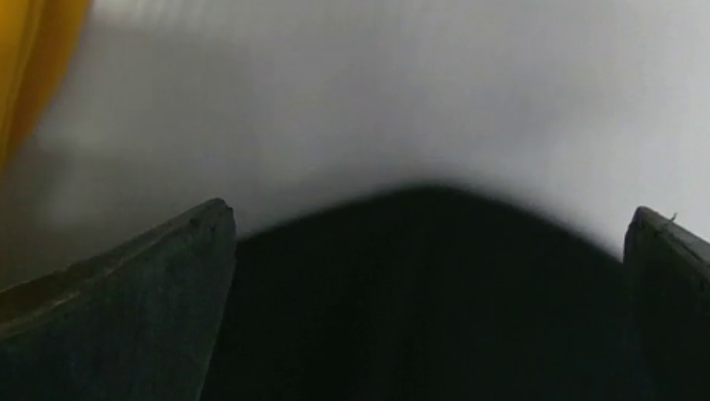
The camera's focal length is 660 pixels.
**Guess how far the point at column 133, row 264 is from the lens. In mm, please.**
110

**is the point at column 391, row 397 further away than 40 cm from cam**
no

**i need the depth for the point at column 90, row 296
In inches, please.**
3.9

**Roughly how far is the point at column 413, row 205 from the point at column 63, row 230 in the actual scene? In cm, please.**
8.4

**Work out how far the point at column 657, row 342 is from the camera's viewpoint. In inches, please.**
4.7

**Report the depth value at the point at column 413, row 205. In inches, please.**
7.1

